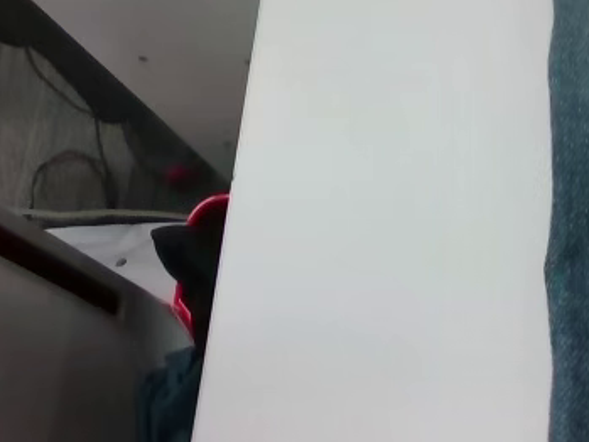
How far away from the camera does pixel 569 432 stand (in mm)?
205

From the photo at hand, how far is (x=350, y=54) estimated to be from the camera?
10.47 inches

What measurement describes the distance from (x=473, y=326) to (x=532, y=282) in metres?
0.016

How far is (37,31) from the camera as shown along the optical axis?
0.817 m

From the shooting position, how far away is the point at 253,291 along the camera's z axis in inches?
9.95

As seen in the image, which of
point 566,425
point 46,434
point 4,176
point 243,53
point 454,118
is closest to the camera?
point 566,425

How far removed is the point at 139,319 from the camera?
668 mm

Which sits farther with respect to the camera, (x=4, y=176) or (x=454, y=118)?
(x=4, y=176)

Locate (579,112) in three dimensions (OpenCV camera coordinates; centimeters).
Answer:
(6.4, -2.5, 22.8)

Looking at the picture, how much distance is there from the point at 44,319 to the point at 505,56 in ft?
1.300

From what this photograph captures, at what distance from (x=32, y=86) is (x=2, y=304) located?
2.397 feet

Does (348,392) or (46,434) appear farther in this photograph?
(46,434)

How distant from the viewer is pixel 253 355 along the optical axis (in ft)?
0.808

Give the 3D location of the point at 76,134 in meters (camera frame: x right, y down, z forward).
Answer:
(-0.250, -0.100, 1.180)

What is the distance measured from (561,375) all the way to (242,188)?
0.097 metres

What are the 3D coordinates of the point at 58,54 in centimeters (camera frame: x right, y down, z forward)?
(-19.9, -14.0, 86.6)

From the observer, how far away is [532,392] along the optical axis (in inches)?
8.53

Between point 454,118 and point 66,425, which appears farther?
point 66,425

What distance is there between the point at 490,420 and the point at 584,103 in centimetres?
7.4

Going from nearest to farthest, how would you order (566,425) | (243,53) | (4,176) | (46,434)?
(566,425) → (46,434) → (243,53) → (4,176)

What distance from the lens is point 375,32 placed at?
0.265 metres

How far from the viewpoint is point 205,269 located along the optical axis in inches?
25.53

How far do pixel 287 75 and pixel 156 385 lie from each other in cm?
40.8
